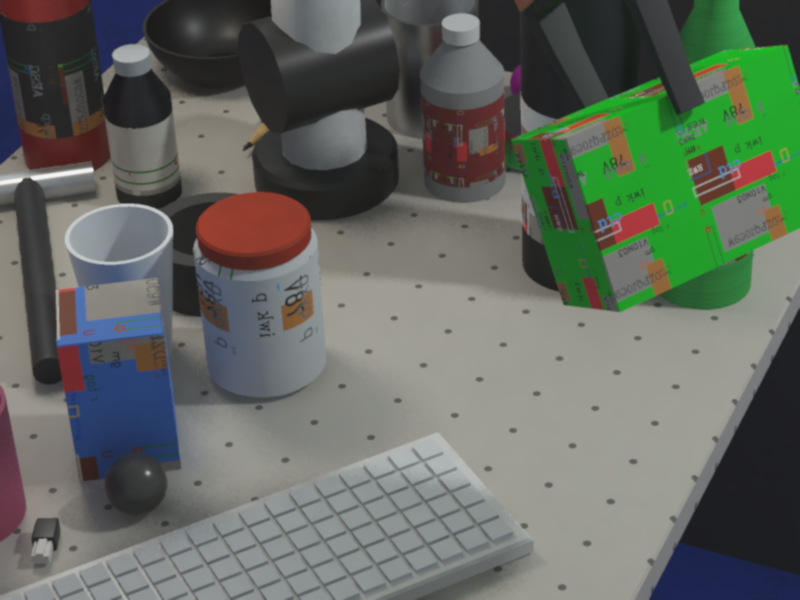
Which has the lower depth value, the bottle seen at x=141, y=131 or the box seen at x=116, y=374? Answer: box
Looking at this photo, what's the depth of the jar seen at x=260, y=294, in m? Number only. Answer: 1.47
Camera-to-plug seen at x=45, y=539 range, in m? Number only. Answer: 1.40
Depth estimate for the spot at pixel x=13, y=281, please. (Unit: m) Number only. Answer: 1.67
Distance of the spot at pixel x=163, y=442 from the lens, in m? Number only. Answer: 1.45
